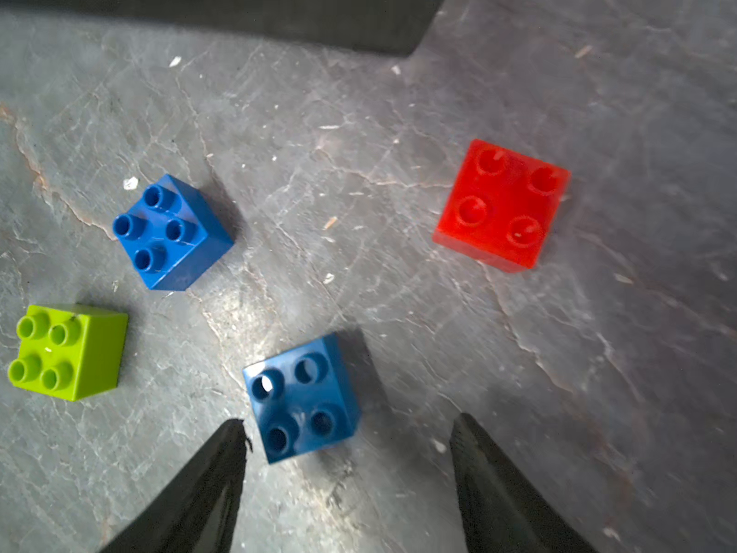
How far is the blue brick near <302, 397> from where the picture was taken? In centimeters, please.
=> roughly 10.4 cm
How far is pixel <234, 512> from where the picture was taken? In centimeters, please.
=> roughly 8.9 cm
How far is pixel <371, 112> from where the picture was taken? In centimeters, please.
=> roughly 13.0 cm
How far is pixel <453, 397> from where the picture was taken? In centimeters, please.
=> roughly 11.8 cm
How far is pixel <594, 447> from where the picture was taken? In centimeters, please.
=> roughly 11.2 cm
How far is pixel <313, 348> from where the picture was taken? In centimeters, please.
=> roughly 10.5 cm
